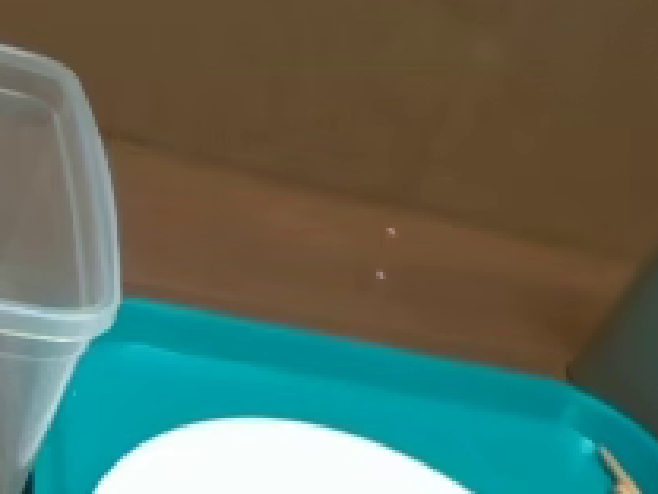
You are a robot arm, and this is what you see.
[request] In this picture, how far from the camera is the spot at pixel (444, 343)? In cm, please.
[reply] 55.7 centimeters
[request] Between the spot at pixel (302, 194) and the spot at pixel (371, 422), which is nearer the lens?
[reply] The spot at pixel (371, 422)
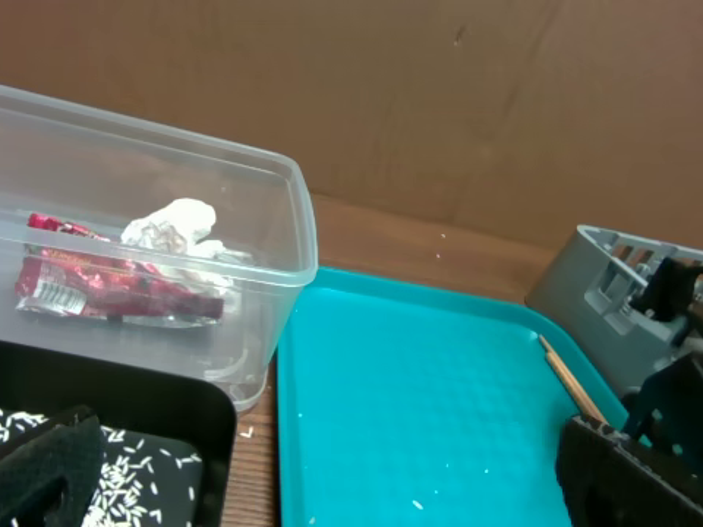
[request] In this picture, how far from the camera is the spot at pixel (609, 315)? In cm, please.
[reply] 46.4 centimeters
[request] Between the spot at pixel (30, 308) and the spot at pixel (267, 119), which is nearer the lens?
[reply] The spot at pixel (30, 308)
